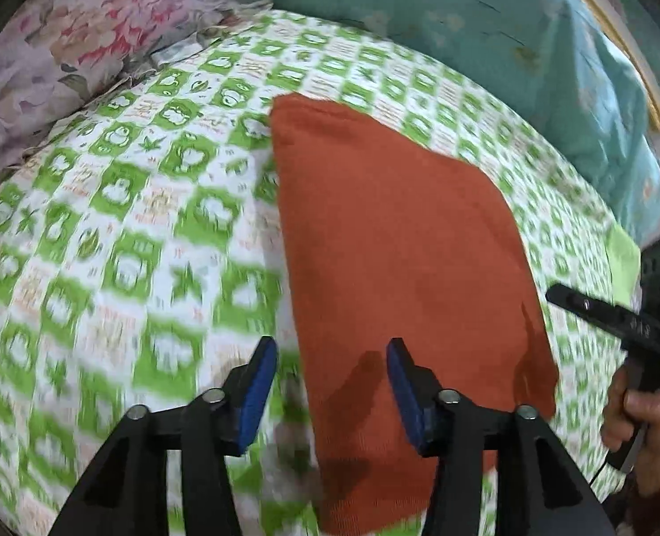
The spot at pixel <141, 220>: less than 400 millimeters from camera? -> Yes
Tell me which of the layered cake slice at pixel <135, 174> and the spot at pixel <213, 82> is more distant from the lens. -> There isn't a layered cake slice in this view.
How far is the spot at pixel <169, 333> from the spot at pixel <255, 139>, in mm? -> roughly 164 millimeters
Find the orange-red cloth. Give the pixel, then the depth in mm. -> <394, 258>, 167 millimeters
